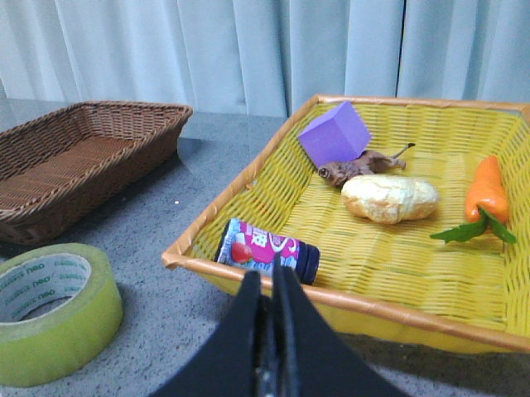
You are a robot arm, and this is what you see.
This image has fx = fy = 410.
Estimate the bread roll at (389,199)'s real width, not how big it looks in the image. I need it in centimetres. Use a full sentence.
The span of the bread roll at (389,199) from edge to edge is 4.9 centimetres.
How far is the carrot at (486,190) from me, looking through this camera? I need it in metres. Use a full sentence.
The range from the camera to the carrot at (486,190) is 0.407 metres.
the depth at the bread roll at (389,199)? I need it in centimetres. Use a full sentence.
Seen from the camera, the bread roll at (389,199) lies at a depth of 39.6 centimetres.
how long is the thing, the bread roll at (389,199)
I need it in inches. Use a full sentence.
Measured end to end, the bread roll at (389,199) is approximately 3.7 inches.
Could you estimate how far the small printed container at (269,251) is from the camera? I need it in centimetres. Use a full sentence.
The distance between the lens and the small printed container at (269,251) is 32.3 centimetres.
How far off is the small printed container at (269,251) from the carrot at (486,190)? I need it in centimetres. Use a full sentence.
A string stretched from the carrot at (486,190) to the small printed container at (269,251) would measure 23.6 centimetres.
